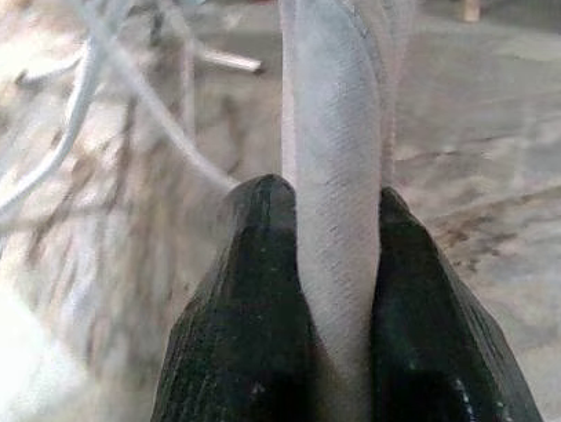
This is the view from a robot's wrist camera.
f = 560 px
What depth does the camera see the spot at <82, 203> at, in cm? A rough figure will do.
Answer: 105
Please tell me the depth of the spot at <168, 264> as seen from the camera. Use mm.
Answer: 961
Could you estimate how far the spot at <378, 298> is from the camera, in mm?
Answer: 62
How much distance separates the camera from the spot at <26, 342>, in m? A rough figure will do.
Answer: 0.85
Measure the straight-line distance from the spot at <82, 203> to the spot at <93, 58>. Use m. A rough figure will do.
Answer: 0.33
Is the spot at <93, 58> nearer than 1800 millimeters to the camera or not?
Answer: Yes
